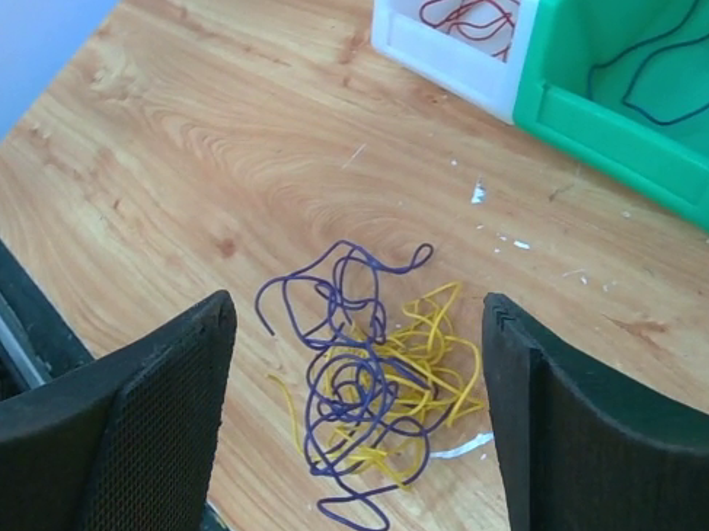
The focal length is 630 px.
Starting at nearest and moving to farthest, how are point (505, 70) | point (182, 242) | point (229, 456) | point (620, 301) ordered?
point (620, 301) → point (505, 70) → point (229, 456) → point (182, 242)

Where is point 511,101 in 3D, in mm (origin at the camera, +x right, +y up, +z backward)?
(82, 86, -318)

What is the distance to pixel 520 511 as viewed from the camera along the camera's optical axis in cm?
10.9

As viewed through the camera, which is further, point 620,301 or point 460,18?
point 460,18

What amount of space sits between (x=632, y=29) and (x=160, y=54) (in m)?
0.404

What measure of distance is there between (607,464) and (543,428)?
0.085 feet

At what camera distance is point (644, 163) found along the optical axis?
273mm

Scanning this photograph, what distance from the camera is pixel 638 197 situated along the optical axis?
30.8 cm

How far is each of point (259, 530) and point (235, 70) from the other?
34.1 centimetres

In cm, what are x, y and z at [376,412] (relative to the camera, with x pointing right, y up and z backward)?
(1.2, -7.5, -32.7)

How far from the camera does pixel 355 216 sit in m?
0.386

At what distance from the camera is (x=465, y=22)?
401mm

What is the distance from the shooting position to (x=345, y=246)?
38.1cm

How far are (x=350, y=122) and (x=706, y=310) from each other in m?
0.247

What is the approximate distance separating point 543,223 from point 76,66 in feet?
1.670

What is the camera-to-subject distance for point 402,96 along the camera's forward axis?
1.334 feet

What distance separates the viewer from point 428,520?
11.67 inches

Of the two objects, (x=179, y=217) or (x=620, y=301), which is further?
(x=179, y=217)

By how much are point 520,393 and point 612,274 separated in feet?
0.706

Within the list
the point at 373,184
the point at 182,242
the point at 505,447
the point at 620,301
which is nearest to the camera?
the point at 505,447

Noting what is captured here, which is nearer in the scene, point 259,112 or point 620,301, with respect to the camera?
point 620,301

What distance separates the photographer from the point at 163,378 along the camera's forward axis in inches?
4.06

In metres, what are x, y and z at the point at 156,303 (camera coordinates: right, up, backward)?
(-0.134, -0.025, -0.435)
